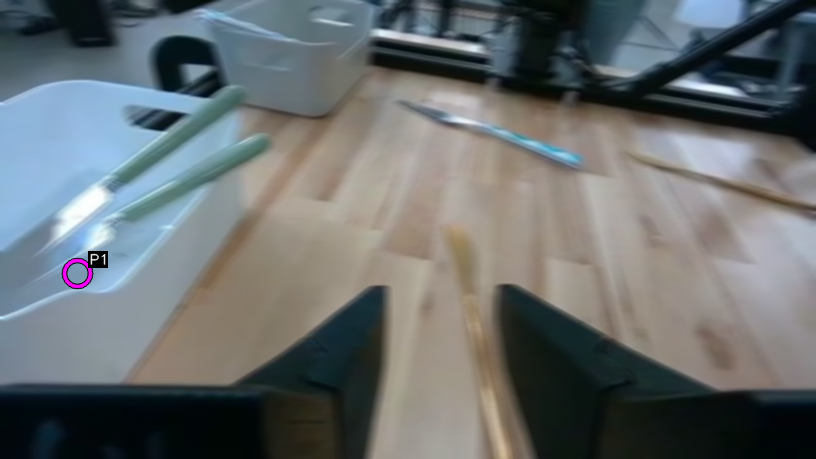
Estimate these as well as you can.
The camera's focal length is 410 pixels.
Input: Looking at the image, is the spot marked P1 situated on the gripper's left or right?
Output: left
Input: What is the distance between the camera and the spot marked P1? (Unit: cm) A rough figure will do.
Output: 26
